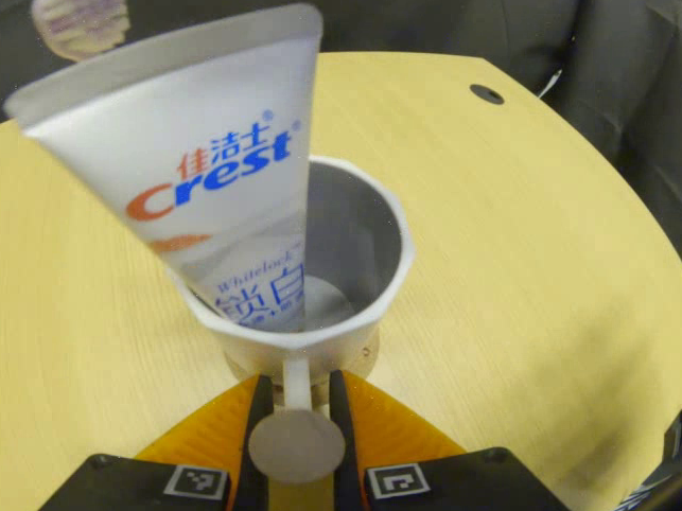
Depth to the spot at (x=397, y=419), please. Answer in millimeters. Answer in JSON.
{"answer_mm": 106}

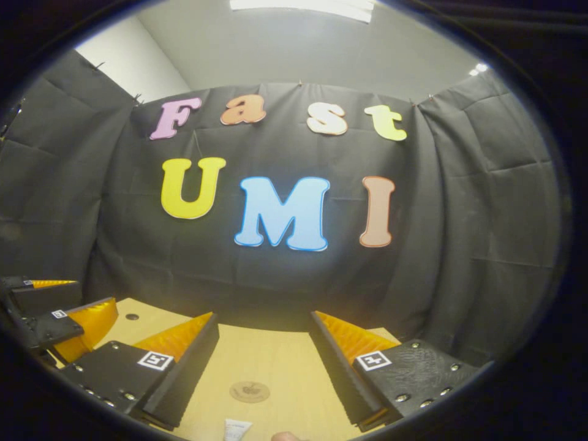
Depth to the spot at (x=187, y=124), please. Answer in millimeters. Answer in JSON.
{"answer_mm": 841}

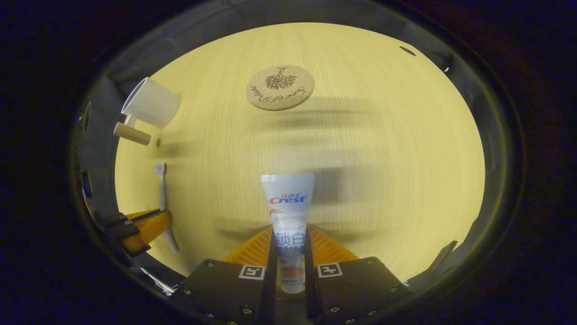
Depth to the cork coaster at (x=280, y=87), please. Answer in millimeters. Answer in JSON.
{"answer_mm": 169}

